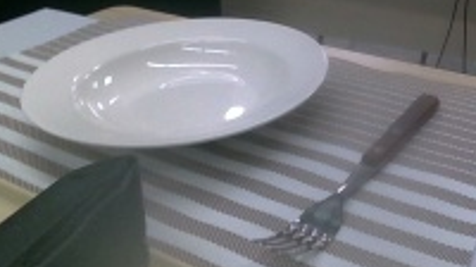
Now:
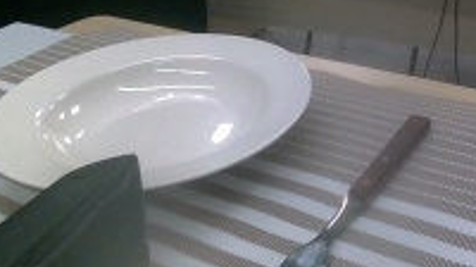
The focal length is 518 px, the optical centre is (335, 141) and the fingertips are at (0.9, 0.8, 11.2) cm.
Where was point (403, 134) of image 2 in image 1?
[412, 111]
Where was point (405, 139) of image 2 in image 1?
[414, 115]
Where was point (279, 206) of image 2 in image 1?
[296, 169]
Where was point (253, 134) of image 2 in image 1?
[271, 105]
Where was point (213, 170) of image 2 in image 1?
[233, 132]
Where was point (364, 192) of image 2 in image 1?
[375, 159]
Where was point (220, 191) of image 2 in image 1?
[239, 156]
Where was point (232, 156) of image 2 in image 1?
[253, 120]
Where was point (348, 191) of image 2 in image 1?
[360, 158]
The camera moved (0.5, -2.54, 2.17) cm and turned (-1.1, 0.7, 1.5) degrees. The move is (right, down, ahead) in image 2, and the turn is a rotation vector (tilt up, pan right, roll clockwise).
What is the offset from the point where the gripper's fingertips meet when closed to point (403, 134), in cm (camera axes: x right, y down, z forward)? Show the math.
In image 1: (412, 111)
Lens distortion: small
Without the rotation = (412, 111) rotated by (1.1, -0.7, -1.5) degrees = (405, 99)
Disparity in y = 99 - 134 = -35 px
Pixels from centre = 99 - 141 = -42 px
Depth = (focal length * move down - pixels from centre * move ahead) / disparity = (518 * (-2.54) - (-42) * 2.17) / (-35) = (-1315.72 - (-91.14)) / (-35) = -1224.58 / (-35) = 35.0 cm
Right of the camera = (x - centre x) * depth / focal length = (403 - 335) * 35.0 / 518 = 4.6 cm
Down from the camera = (y - centre y) * depth / focal length = (134 - 141) * 35.0 / 518 = -0.5 cm
From the fingertips = (right, down, depth) - fingertips = (4.6, -0.5, 35.0) - (0.9, 0.8, 11.2) = (3.7, -1.3, 23.8) cm
Is that point where the fingertips would close? no
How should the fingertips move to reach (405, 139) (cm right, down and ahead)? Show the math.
In image 1: (414, 115)
Lens distortion: small
Without the rotation = (414, 115) rotated by (1.1, -0.7, -1.5) degrees = (407, 103)
Disparity in y = 103 - 139 = -36 px
Pixels from centre = 103 - 141 = -38 px
Depth = (focal length * move down - pixels from centre * move ahead) / disparity = (518 * (-2.54) - (-38) * 2.17) / (-36) = (-1315.72 - (-82.46)) / (-36) = -1233.26 / (-36) = 34.3 cm
Right of the camera = (x - centre x) * depth / focal length = (405 - 335) * 34.3 / 518 = 4.6 cm
Down from the camera = (y - centre y) * depth / focal length = (139 - 141) * 34.3 / 518 = -0.1 cm
From the fingertips = (right, down, depth) - fingertips = (4.6, -0.1, 34.3) - (0.9, 0.8, 11.2) = (3.7, -0.9, 23.1) cm
Is that point where the fingertips would close? no
